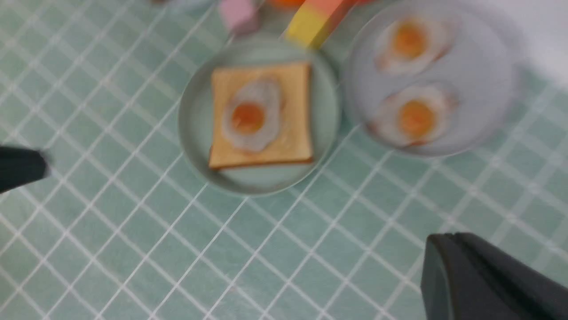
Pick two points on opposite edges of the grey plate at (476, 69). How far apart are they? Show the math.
Physical size ≈ 18.4 cm
Opposite edges: (344, 68), (516, 86)
Size in the image = √((516 - 344)² + (86 - 68)²) = 173 px
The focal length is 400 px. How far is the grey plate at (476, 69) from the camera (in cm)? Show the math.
Depth = focal length · physical size / size in the image = 400 · 18.4 / 173 = 42.5 cm
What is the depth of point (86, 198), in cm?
48.3
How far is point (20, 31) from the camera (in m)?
0.547
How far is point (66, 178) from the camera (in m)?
0.492
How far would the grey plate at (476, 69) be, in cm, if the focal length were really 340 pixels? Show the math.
Depth = focal length · physical size / size in the image = 340 · 18.4 / 173 = 36.2 cm
